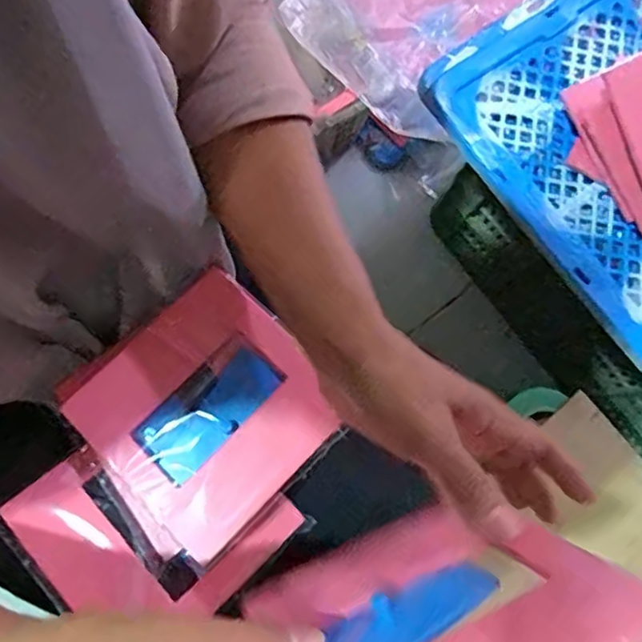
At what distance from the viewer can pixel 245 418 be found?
39.0cm

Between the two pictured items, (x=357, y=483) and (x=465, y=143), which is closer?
(x=357, y=483)

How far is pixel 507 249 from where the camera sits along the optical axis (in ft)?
2.570

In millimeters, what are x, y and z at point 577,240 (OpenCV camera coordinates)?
(247, -77, 574)

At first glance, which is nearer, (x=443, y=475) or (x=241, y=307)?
(x=443, y=475)

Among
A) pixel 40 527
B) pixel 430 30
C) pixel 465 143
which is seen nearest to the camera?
pixel 40 527

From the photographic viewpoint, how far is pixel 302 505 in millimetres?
408

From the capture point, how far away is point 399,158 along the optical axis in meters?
0.931

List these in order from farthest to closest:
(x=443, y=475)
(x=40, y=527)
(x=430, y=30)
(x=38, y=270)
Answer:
(x=430, y=30) > (x=40, y=527) > (x=38, y=270) > (x=443, y=475)

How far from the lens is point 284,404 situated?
39.2cm

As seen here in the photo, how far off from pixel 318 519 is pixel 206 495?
3.13 inches

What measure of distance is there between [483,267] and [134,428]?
605 millimetres

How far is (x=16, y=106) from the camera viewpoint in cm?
20.9

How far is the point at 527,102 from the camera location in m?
0.598

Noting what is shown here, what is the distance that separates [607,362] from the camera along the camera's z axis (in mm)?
748

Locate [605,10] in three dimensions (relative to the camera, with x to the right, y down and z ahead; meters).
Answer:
(0.302, -0.330, 0.632)

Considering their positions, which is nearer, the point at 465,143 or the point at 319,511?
the point at 319,511

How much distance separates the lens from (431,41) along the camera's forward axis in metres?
0.809

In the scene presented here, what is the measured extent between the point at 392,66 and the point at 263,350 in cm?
54.2

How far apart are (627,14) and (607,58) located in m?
0.067

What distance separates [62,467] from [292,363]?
0.167m

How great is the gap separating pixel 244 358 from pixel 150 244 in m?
0.096

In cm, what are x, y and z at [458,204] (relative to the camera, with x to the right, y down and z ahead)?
(18.7, -15.9, 81.4)
